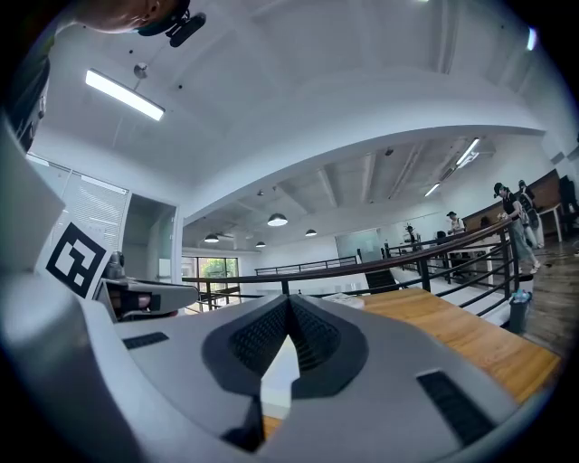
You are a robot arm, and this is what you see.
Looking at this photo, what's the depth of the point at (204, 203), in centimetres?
201.7
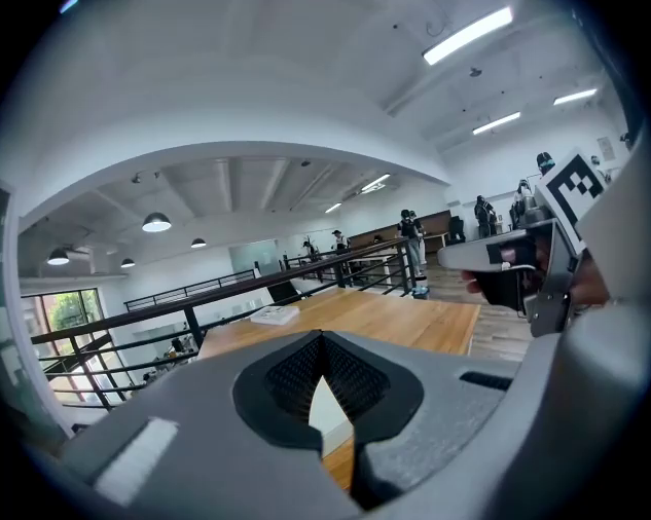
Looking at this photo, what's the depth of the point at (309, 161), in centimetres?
281.8
